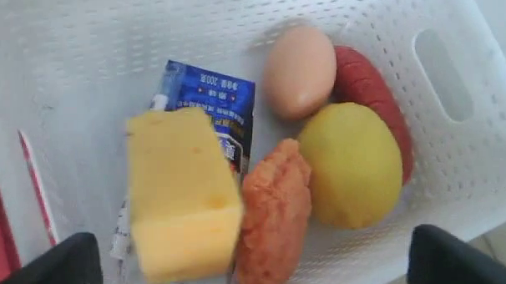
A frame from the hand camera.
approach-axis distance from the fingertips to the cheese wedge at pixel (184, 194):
2 cm
